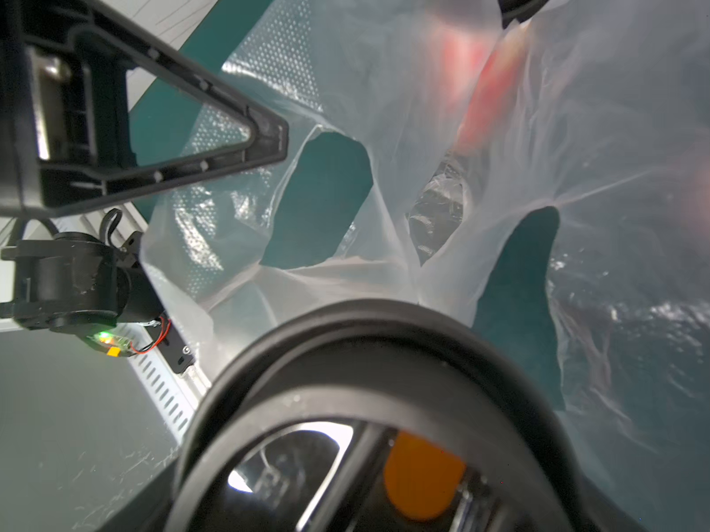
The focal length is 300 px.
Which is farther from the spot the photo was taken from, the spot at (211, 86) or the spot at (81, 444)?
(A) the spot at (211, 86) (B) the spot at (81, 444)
B
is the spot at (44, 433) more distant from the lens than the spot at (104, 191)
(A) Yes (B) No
A
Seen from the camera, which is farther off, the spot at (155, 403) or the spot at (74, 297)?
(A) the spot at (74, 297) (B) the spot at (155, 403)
B
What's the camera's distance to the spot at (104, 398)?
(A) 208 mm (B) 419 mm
B
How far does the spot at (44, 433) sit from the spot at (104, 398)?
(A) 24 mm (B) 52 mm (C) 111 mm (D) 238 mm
C
